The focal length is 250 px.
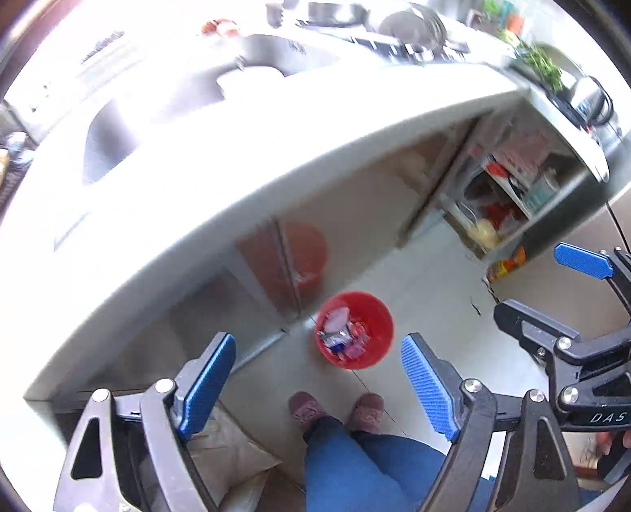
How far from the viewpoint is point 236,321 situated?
439 millimetres

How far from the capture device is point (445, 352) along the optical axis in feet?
2.66

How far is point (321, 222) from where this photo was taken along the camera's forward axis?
334 mm

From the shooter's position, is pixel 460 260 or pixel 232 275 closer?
pixel 232 275

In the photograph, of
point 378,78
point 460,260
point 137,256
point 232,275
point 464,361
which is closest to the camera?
point 137,256

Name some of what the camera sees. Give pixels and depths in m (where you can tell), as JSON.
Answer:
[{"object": "smooth white countertop", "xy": [272, 156], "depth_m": 0.151}, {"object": "round red plastic bucket", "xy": [379, 318], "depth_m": 0.702}, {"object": "steel sink", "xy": [110, 132]}]

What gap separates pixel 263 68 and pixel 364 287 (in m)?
0.78

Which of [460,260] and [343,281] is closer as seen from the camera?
[343,281]

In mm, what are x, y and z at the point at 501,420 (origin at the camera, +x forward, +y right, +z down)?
(49, 61, 53)

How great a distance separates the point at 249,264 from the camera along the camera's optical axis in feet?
0.94

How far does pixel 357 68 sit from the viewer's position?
0.713 ft

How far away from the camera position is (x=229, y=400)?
723 mm

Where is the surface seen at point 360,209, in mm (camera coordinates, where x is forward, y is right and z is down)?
(395, 73, -76)

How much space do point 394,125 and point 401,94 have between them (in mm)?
40

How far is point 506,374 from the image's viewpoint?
0.76 meters

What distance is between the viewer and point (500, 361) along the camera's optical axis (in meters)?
0.79

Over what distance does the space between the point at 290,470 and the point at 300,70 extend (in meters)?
1.12

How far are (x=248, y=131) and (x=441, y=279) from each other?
986 mm
